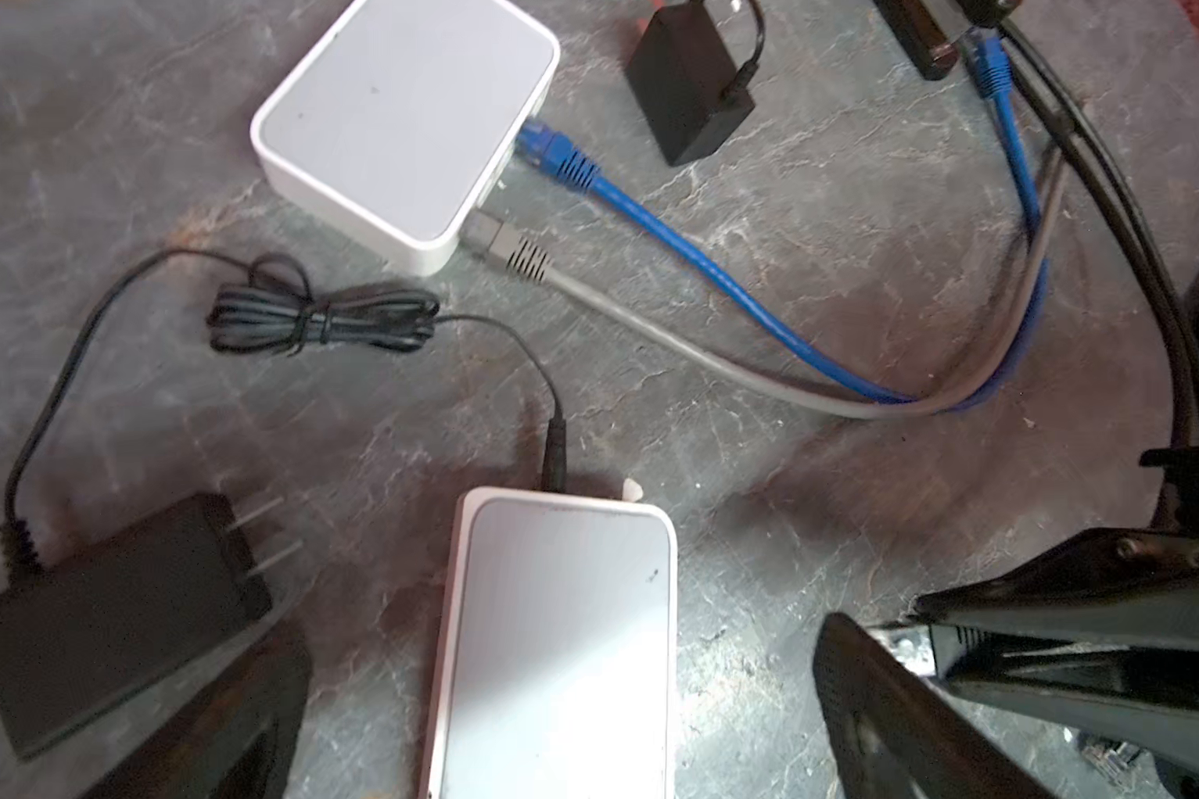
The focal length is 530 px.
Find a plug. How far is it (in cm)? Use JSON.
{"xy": [689, 87], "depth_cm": 20.9}
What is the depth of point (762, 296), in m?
0.23
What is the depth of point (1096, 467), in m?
0.27
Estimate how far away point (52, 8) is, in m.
0.18
